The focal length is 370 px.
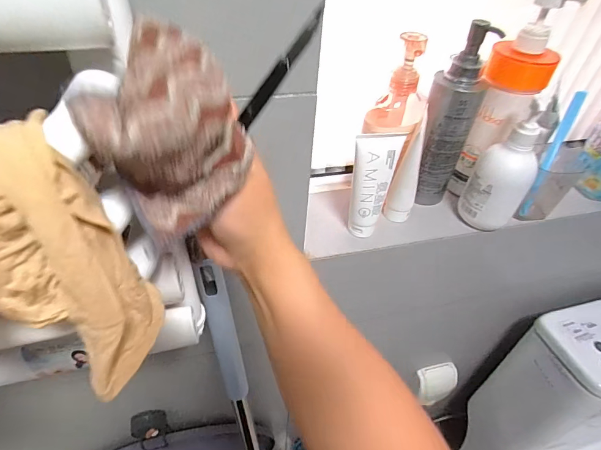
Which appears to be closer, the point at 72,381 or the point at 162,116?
the point at 162,116

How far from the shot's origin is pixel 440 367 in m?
0.82

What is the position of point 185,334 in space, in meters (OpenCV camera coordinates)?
(-0.094, 0.089, 0.303)

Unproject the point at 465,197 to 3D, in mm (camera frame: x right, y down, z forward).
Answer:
(228, -38, 510)

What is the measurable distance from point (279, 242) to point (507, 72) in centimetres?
40.3

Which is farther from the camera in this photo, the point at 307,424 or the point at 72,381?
the point at 72,381

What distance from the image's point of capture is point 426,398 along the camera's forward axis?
807 mm

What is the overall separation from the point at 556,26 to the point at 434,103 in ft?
0.72

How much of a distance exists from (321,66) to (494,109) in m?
0.23

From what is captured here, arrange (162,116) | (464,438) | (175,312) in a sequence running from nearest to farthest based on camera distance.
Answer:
(162,116) → (175,312) → (464,438)

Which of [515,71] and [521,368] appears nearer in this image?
[515,71]

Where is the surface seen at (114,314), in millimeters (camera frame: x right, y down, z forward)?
(-78, 37, 154)

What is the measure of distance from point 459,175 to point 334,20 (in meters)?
0.28

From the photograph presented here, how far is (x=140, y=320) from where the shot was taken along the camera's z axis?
18.5 centimetres

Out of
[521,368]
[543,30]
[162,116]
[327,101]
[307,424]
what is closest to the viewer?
[162,116]

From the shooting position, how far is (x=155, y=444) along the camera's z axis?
66.5cm

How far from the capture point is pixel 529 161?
0.45m

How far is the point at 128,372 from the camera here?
0.17m

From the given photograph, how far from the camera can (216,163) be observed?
19.7 centimetres

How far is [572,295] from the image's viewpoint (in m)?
0.85

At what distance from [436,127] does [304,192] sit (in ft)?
0.69

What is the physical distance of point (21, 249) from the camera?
0.13 meters

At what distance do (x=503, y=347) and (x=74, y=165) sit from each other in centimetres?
88.2
